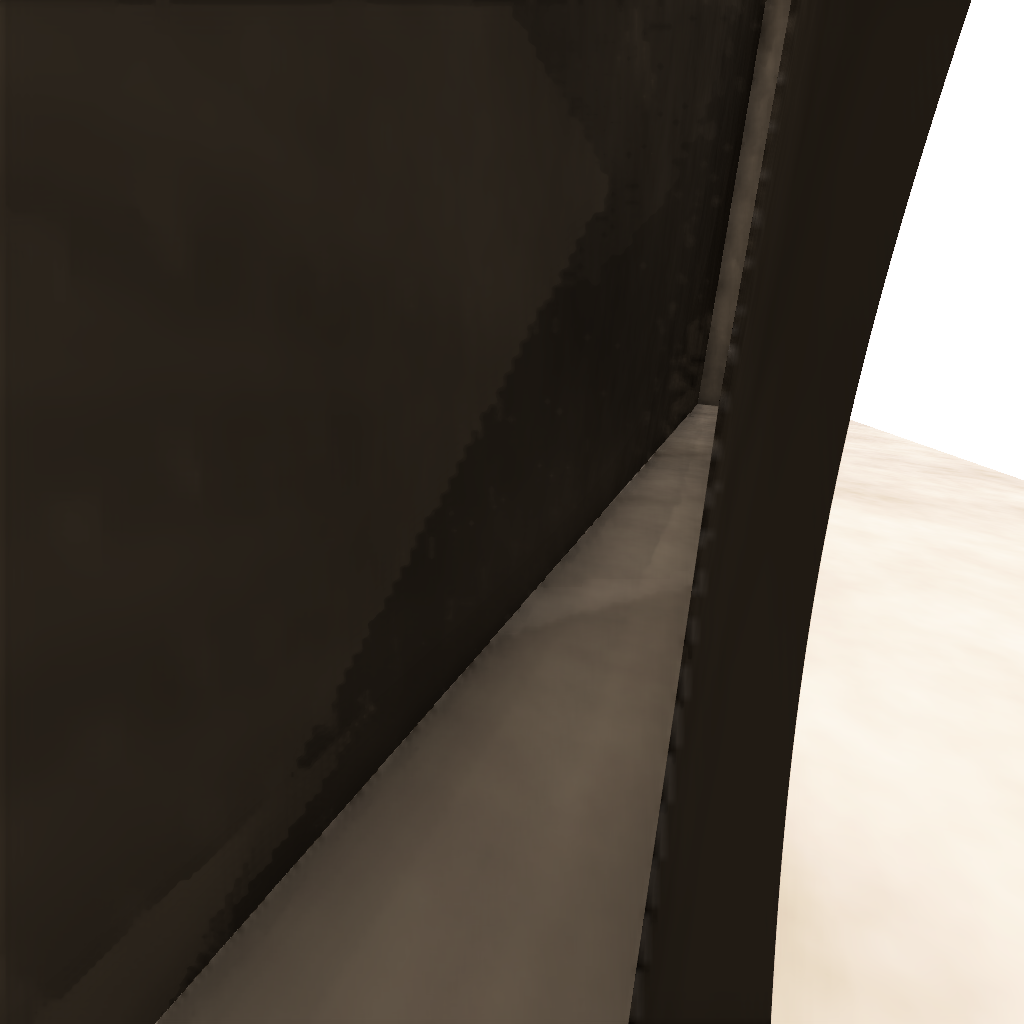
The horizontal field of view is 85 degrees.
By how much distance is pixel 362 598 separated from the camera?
142 millimetres

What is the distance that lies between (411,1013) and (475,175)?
199 mm

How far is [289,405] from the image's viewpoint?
0.348ft

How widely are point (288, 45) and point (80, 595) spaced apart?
0.303 ft

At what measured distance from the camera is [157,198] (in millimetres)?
76

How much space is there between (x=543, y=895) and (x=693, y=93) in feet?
2.30

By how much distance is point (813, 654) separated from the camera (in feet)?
0.85

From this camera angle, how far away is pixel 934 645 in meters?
0.28

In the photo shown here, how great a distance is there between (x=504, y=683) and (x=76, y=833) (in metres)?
0.15

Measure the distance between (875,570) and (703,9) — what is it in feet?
1.80

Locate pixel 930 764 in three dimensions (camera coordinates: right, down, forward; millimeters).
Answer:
(142, 85, 189)

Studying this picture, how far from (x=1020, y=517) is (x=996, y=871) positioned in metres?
0.62

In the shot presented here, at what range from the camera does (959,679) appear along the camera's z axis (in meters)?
0.25

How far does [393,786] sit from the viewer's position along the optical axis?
0.16 m

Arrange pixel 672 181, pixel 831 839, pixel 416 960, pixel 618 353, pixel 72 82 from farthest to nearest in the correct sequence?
pixel 672 181 > pixel 618 353 > pixel 831 839 > pixel 416 960 > pixel 72 82

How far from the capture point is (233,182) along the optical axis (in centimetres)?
8.7

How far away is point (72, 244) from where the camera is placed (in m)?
0.07

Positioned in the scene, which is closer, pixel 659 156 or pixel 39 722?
pixel 39 722

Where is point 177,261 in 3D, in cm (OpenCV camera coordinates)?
(-4.8, -3.6, 8.0)

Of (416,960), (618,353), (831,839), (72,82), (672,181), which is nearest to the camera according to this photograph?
(72,82)

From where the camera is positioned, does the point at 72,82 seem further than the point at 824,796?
No

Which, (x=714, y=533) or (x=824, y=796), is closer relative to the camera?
(x=714, y=533)

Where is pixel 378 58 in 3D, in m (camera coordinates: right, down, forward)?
(-0.027, -0.092, 0.113)
